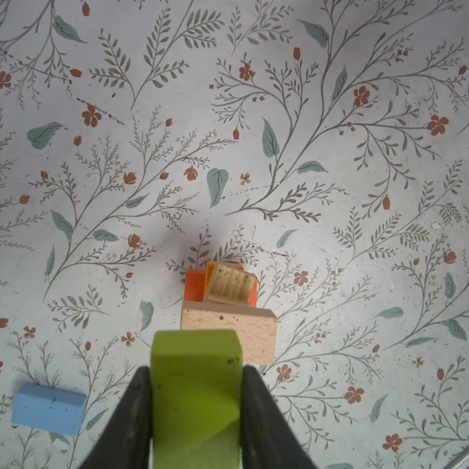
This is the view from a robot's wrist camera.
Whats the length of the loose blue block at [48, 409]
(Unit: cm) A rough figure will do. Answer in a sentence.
I'd guess 6 centimeters.
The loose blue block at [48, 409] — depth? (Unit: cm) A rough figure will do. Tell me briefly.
Roughly 24 centimeters from the viewpoint.
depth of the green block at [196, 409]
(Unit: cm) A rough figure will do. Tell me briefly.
About 9 centimeters.
